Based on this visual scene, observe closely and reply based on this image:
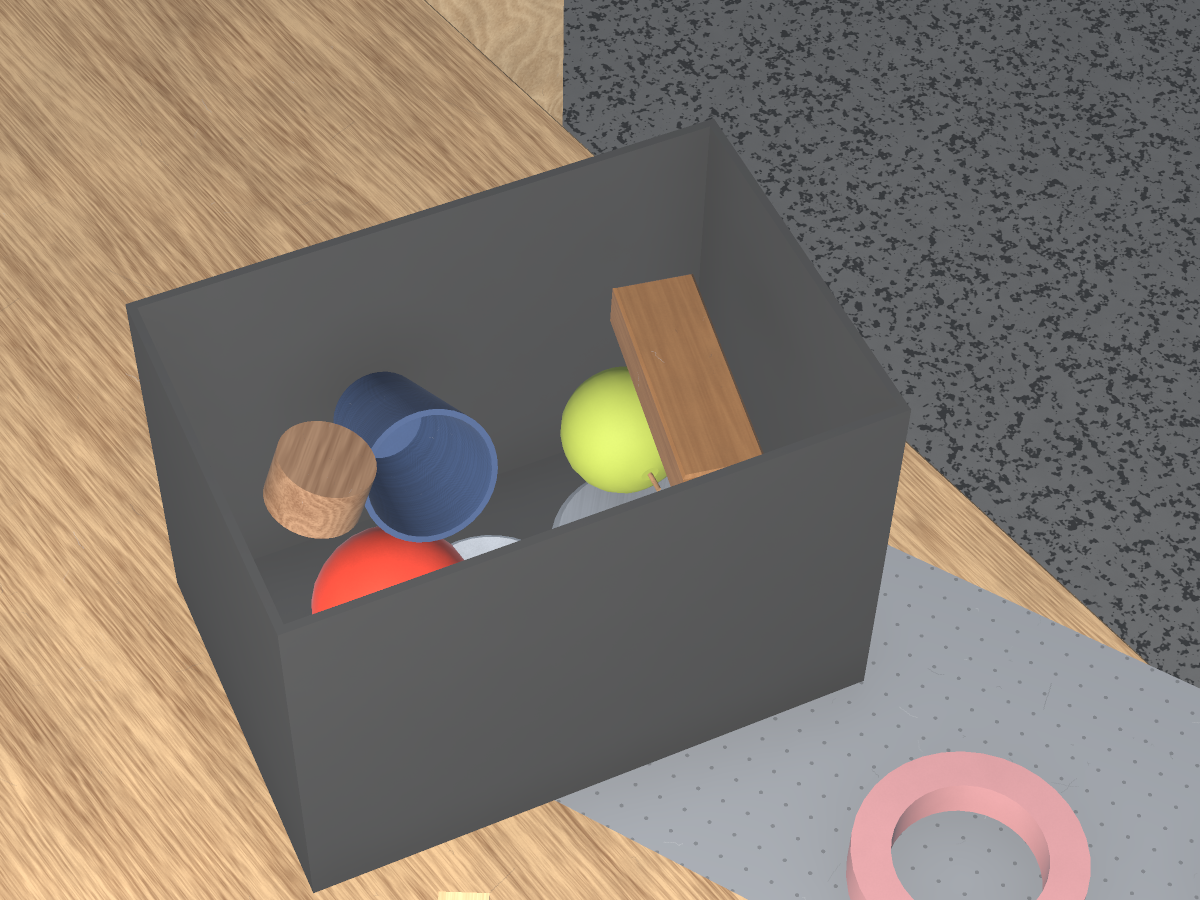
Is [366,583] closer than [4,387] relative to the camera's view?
Yes

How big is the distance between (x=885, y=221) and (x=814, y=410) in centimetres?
124.1

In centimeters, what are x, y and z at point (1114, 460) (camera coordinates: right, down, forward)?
(45.2, 0.9, 232.2)

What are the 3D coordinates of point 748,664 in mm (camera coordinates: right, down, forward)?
(72, 104, 1288)

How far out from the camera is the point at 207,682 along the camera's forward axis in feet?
4.42

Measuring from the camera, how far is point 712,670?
4.191 ft

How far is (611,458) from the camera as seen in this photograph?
1281 mm

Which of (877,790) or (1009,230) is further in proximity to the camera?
(1009,230)

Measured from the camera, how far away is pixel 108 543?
1.40 meters

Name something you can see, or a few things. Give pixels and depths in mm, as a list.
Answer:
- block (682, 378): 1254 mm
- cup (419, 457): 1318 mm

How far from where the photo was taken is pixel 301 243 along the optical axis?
153.4cm

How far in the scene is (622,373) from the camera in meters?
1.29

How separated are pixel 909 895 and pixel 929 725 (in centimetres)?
11.4

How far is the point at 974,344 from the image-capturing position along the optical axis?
2402 millimetres

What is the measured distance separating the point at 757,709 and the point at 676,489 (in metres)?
0.21

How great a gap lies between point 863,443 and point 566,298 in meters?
0.22

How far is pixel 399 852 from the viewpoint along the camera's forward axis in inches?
50.32

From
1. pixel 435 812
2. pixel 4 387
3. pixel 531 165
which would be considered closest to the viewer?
pixel 435 812
